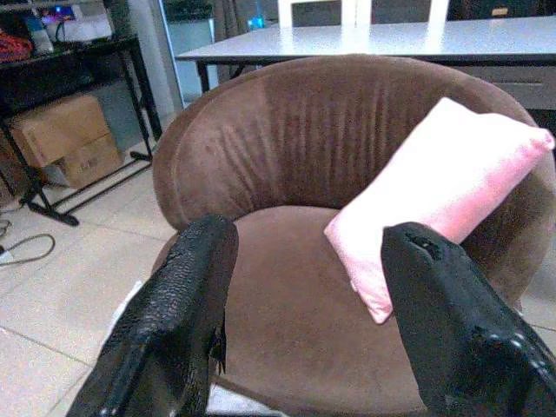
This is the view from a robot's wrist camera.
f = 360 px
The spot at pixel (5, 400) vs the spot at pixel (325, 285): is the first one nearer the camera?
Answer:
Nope
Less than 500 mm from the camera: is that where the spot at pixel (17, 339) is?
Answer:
Nope
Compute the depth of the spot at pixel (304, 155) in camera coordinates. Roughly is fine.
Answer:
932 mm
